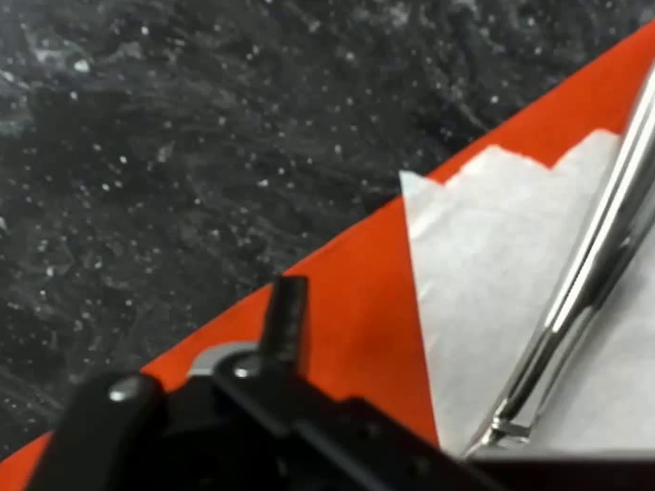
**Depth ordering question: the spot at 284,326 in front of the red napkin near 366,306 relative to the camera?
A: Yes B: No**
A

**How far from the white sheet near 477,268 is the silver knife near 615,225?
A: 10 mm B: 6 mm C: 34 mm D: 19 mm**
C

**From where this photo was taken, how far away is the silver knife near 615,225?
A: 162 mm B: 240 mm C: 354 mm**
A

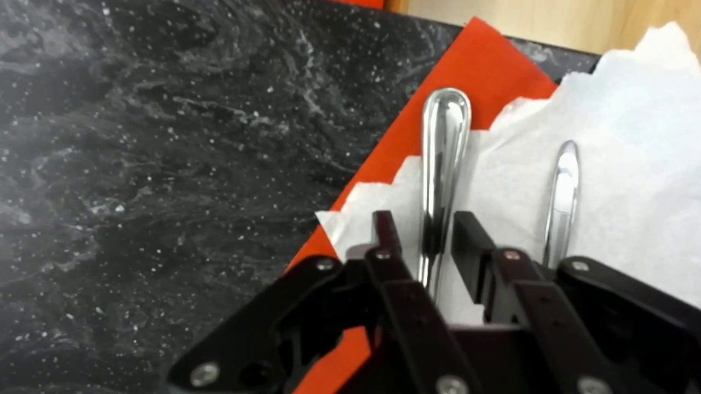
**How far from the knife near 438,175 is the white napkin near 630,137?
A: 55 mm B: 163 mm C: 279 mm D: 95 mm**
D

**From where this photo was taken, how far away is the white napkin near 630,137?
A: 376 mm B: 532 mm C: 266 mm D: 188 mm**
D

